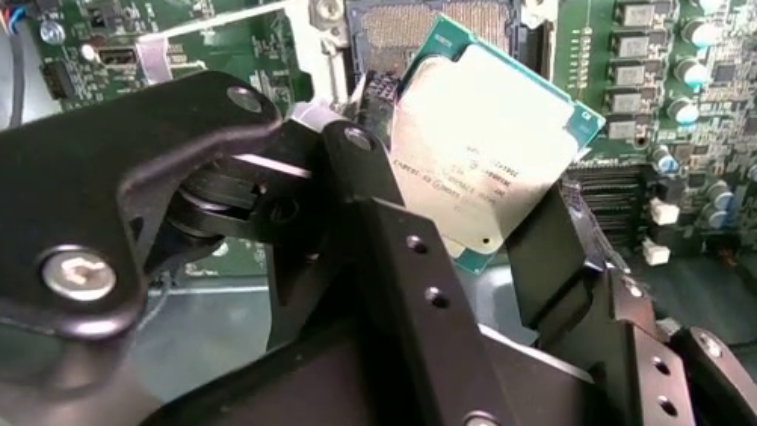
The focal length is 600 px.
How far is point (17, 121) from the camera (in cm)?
18.4
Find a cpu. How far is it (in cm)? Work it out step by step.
Location: (479, 150)
Edges: (395, 101), (540, 197)
Size in pixels = sqrt((540 - 395)**2 + (197 - 101)**2) = 174 px
Actual size ~ 4.4 cm
Distance from the camera = focal length * actual size / size in pixels = 600 * 4.4 / 174 = 15.2 cm
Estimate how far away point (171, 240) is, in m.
0.099
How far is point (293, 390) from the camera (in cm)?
6.8
